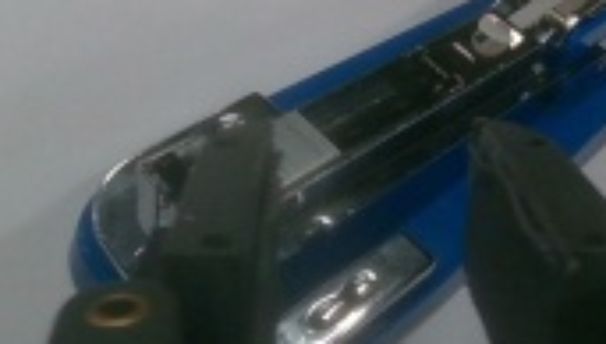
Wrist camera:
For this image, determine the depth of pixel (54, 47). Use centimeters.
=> The camera is 18.3 cm from pixel (54, 47).
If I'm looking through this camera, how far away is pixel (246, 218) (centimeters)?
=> Maybe 8.4 cm.
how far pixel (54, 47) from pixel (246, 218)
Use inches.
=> About 4.6 in.
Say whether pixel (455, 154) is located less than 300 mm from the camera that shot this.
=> yes
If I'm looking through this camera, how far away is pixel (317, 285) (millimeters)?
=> The camera is 135 mm from pixel (317, 285).
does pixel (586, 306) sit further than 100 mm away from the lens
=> no
